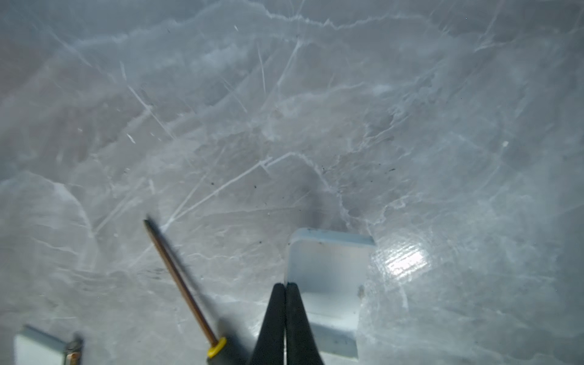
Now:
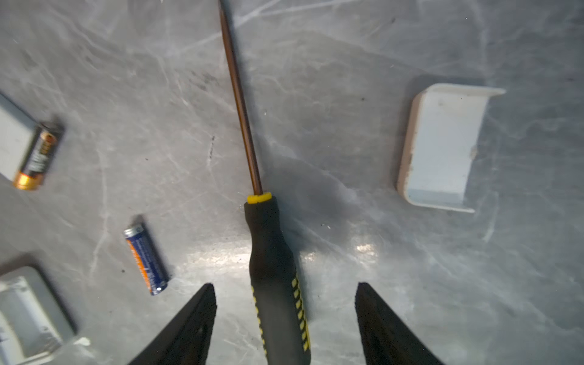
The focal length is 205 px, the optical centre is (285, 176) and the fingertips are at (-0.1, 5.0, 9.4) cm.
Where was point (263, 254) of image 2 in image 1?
out of view
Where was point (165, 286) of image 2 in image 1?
out of view
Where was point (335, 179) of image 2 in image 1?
[267, 304]
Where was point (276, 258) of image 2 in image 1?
out of view
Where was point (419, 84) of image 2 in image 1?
[292, 216]
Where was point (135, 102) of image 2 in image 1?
[120, 305]
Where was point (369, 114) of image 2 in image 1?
[269, 250]
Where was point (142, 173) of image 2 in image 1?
[139, 353]
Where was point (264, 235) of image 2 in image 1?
out of view
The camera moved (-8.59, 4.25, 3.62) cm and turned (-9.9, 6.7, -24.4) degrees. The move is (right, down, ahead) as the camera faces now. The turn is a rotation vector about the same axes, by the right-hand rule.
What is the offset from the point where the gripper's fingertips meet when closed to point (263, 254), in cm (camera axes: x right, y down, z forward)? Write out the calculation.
Match in image 1: out of view, so can't triangulate
Depth by eye ≈ 10.6 cm
Right of the camera ≈ -1.1 cm
Down from the camera ≈ 3.7 cm
Offset = (right, down, depth) − fingertips = (-1.1, 3.7, 10.6) − (-0.1, 5.0, 9.4) = (-1.0, -1.3, 1.2) cm
Between the fingers? no
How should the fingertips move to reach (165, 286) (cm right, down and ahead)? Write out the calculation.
Match in image 1: out of view, so can't triangulate
Depth by eye ≈ 13.1 cm
Right of the camera ≈ -7.7 cm
Down from the camera ≈ 6.6 cm
Offset = (right, down, depth) − fingertips = (-7.7, 6.6, 13.1) − (-0.1, 5.0, 9.4) = (-7.6, 1.6, 3.7) cm
Between the fingers? no
